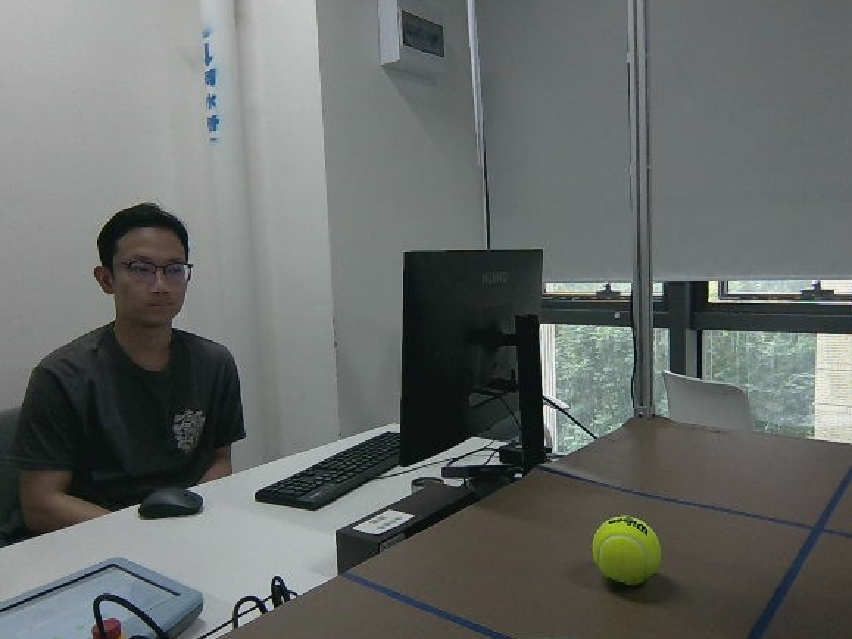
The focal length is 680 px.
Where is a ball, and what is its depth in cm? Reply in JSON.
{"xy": [626, 545], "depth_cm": 67.7}
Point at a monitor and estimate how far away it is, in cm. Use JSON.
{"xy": [473, 374], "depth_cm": 115.1}
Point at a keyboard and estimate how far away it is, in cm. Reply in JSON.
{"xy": [309, 489], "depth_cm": 123.8}
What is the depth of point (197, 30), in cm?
230.4
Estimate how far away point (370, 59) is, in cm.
231.0
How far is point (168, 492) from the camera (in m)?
1.207
